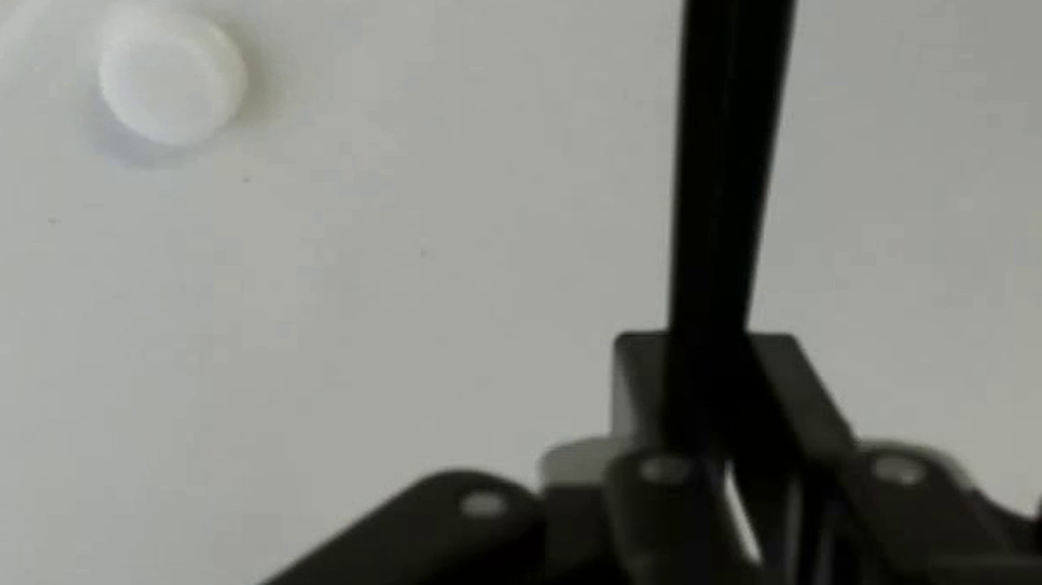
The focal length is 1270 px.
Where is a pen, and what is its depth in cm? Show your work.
Location: (734, 54)
Opposite edges: (679, 102), (778, 112)
Apparent size = √((778 − 679)² + (112 − 102)²) = 100 px
True size ≈ 1.1 cm
Distance = focal length × true size / apparent size = 1270 × 1.1 / 100 = 14.0 cm
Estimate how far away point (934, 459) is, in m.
0.130
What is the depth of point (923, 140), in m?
0.249
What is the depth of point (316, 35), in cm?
25.4
